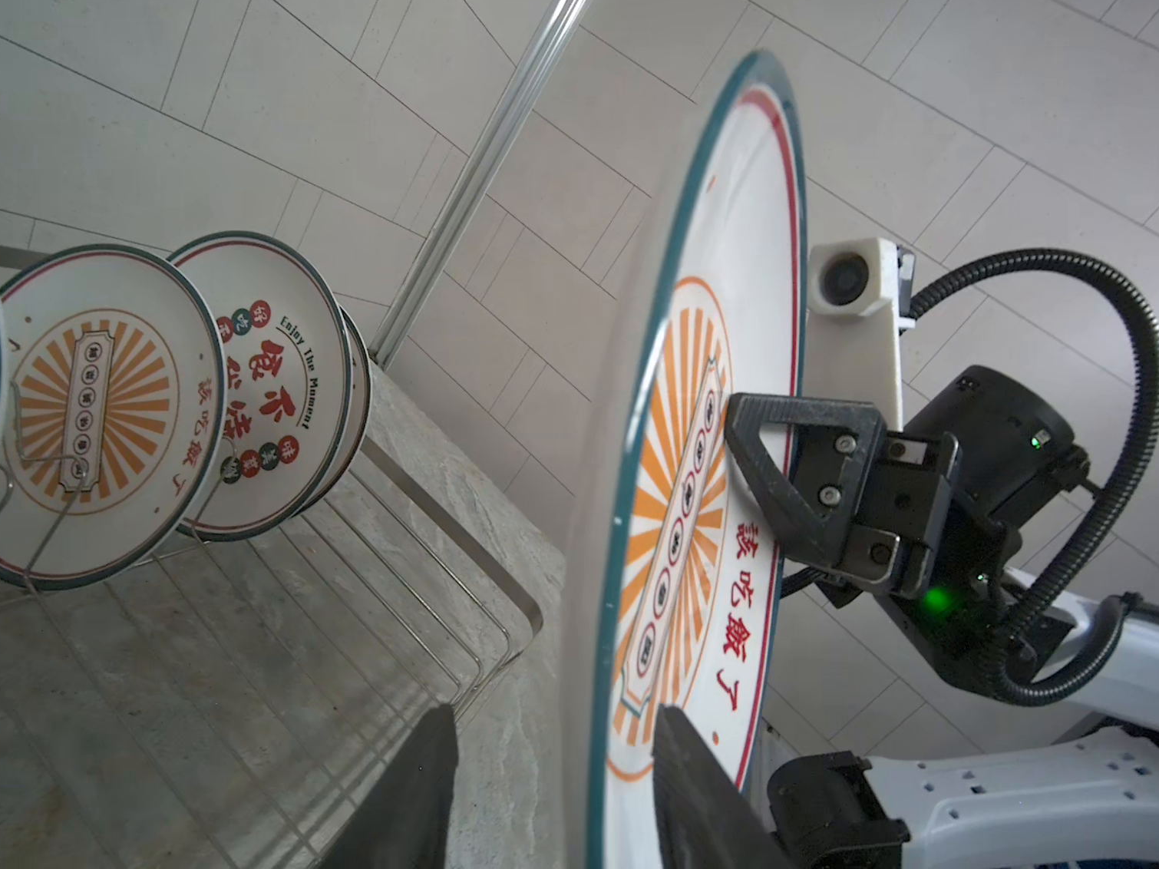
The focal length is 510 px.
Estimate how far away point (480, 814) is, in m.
0.357
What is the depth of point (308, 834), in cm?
28.4
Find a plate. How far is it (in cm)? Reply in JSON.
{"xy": [114, 342], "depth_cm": 30.4}
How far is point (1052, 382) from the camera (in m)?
0.570
